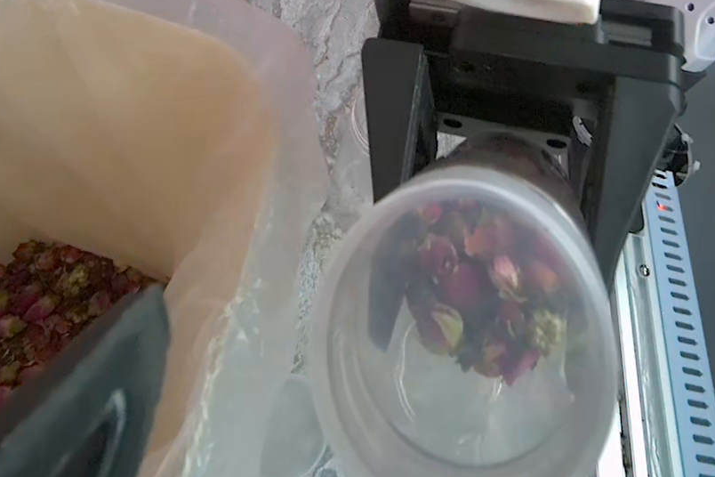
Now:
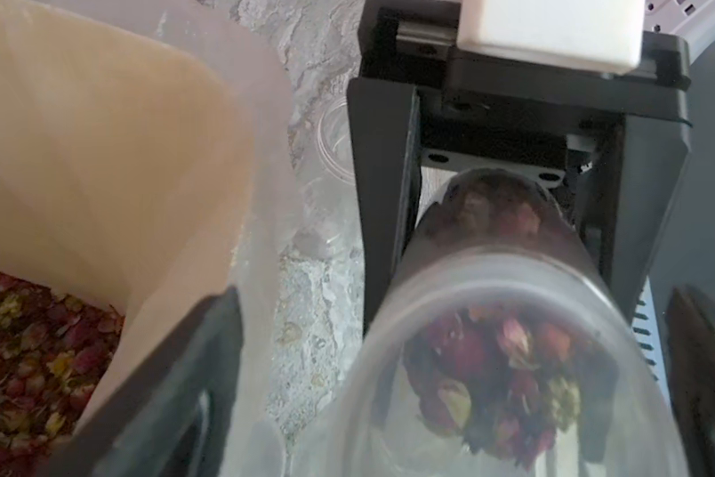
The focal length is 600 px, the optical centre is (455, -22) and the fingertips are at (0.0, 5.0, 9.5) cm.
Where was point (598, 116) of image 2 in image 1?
[591, 78]
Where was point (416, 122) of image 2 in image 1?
[424, 81]
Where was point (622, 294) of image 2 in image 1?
[603, 238]
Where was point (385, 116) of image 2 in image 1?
[393, 74]
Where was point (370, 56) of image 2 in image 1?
[387, 25]
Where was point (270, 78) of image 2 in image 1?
[290, 57]
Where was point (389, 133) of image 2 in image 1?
[396, 91]
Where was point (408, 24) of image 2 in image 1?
out of view
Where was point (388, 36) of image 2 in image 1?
[402, 4]
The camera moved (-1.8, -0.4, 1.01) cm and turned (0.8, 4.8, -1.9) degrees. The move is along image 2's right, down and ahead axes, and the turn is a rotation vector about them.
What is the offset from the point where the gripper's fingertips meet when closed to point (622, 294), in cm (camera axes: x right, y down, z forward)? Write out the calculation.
In image 1: (603, 238)
Lens distortion: small
Without the rotation = (603, 238) rotated by (-0.8, -4.8, 1.9) degrees = (543, 248)
Parallax in x = 543 - 622 = -79 px
Pixels from centre = 543 - 455 = 88 px
Depth = (focal length * move right - pixels from centre * move ahead) / parallax = (600 * (-1.8) - 88 * 1.01) / (-79) = (-1080 - 88.88) / (-79) = -1168.88 / (-79) = 14.8 cm
Right of the camera: about 4.1 cm
Down from the camera: about 7.3 cm
From the fingertips = (right, down, depth) - fingertips = (4.1, 7.3, 14.8) - (0.0, 5.0, 9.5) = (4.1, 2.3, 5.3) cm
Between the fingers? no
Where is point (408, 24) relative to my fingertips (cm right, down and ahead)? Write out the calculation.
In image 1: out of view, so can't triangulate
Estimated depth: about 18.5 cm
Right of the camera = (x - centre x) * depth / focal length = (408 - 455) * 18.5 / 600 = -1.4 cm
Down from the camera = (y - centre y) * depth / focal length = (24 - (-22)) * 18.5 / 600 = 1.4 cm
From the fingertips = (right, down, depth) - fingertips = (-1.4, 1.4, 18.5) - (0.0, 5.0, 9.5) = (-1.4, -3.6, 9.0) cm
Between the fingers? no
